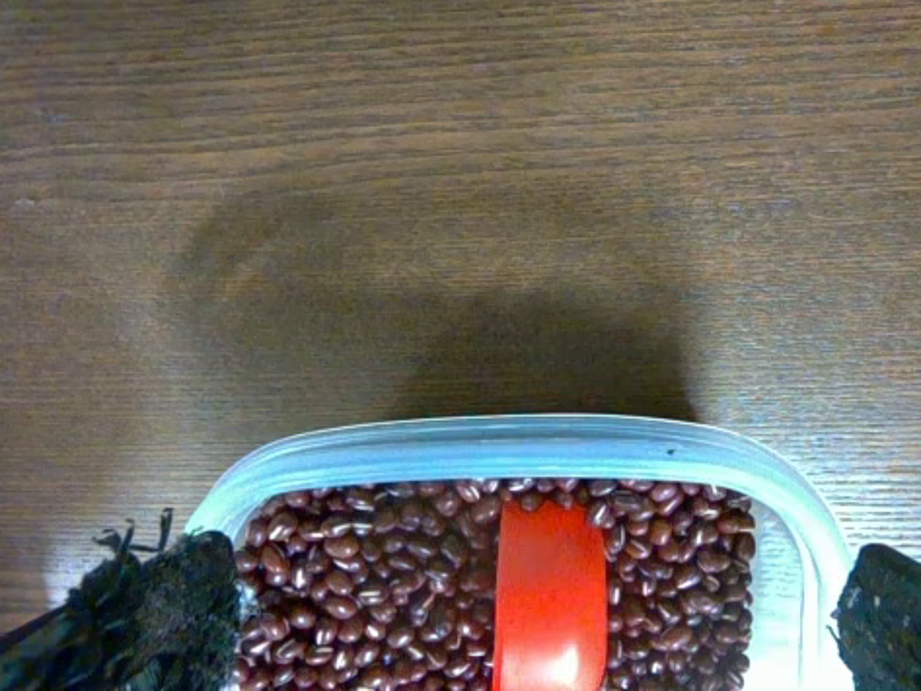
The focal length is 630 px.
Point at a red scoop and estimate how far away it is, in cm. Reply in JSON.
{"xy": [552, 561], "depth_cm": 16.2}
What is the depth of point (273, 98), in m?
0.199
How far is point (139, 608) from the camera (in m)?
0.072
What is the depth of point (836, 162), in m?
0.193
